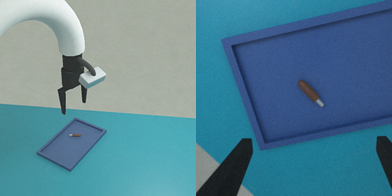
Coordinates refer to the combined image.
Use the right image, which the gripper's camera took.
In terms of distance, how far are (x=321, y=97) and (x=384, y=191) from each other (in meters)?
0.164

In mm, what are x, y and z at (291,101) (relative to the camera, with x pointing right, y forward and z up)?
(-3, 273, -4)

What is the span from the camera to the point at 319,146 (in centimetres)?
29.5

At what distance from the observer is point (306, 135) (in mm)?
278

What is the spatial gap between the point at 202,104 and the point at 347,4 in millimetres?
193

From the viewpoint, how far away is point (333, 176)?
30.9cm

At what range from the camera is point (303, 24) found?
0.234 meters

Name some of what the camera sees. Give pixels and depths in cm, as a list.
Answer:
- tray (340, 65): 25.5 cm
- plug (310, 92): 25.7 cm

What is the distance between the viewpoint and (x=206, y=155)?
49.60 inches

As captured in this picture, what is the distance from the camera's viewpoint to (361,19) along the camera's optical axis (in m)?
0.237

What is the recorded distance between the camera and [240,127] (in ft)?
0.956

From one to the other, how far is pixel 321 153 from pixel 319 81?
3.73 inches

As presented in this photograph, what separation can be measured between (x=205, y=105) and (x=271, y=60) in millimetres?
95

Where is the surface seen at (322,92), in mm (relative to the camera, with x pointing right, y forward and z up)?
(32, 267, 7)

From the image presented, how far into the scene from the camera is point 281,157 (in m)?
0.303
